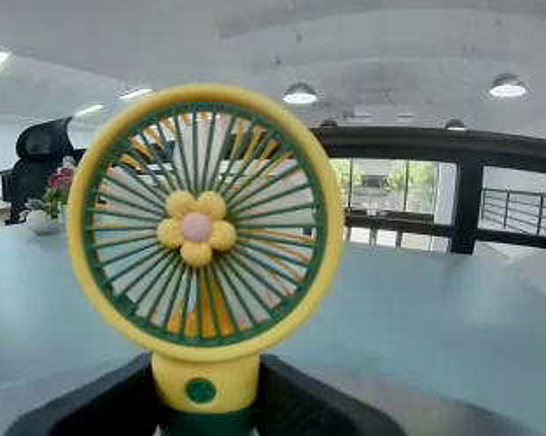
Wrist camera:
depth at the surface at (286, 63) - 480.8 centimeters
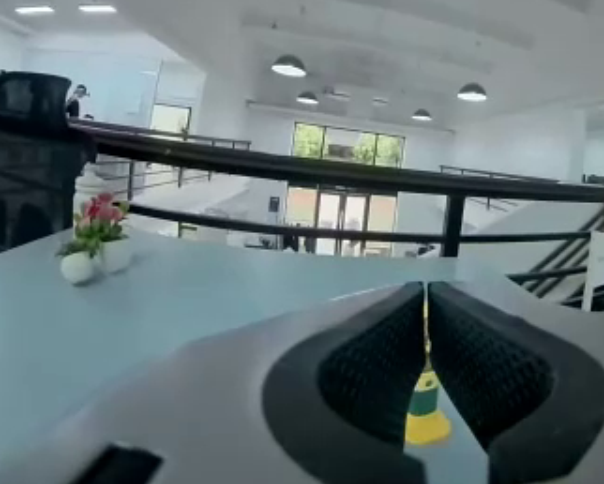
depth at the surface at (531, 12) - 216.3 centimeters
